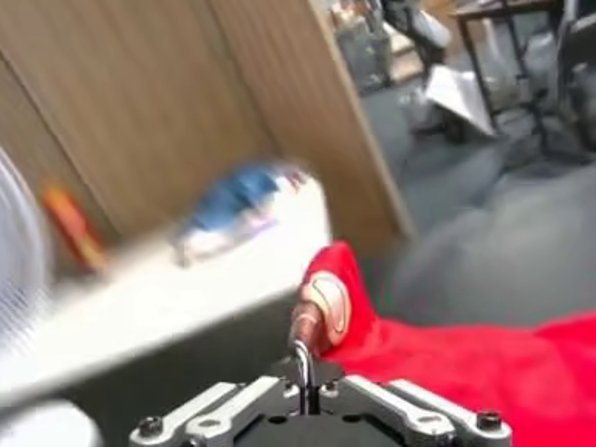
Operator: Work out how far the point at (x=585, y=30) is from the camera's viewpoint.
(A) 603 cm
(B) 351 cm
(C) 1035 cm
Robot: B
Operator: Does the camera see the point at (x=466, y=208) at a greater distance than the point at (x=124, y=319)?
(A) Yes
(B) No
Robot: A
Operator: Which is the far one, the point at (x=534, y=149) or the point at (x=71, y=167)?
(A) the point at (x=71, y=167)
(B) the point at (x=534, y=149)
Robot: B
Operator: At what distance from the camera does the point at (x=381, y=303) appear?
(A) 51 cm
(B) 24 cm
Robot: A
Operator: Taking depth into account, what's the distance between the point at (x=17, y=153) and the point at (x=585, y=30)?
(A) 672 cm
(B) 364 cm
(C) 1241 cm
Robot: B
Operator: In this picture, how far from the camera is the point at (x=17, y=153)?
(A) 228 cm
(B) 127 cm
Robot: B
